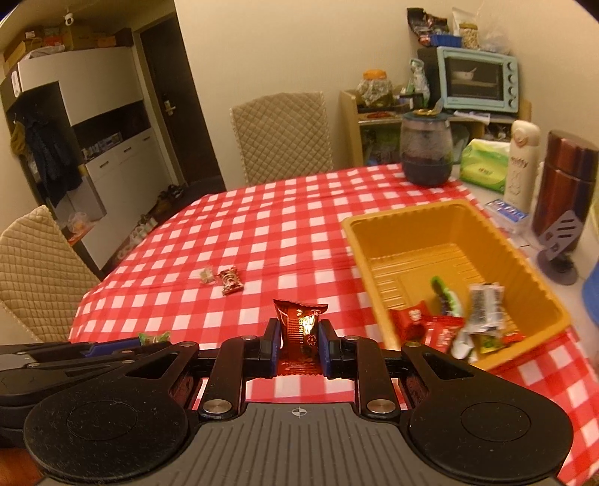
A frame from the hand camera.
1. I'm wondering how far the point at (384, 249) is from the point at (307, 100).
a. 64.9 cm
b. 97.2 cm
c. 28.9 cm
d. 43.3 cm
b
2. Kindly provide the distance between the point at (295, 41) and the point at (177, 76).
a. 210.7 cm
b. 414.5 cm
a
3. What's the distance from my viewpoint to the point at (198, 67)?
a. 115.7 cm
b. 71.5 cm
a
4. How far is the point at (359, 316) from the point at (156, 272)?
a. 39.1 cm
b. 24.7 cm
a
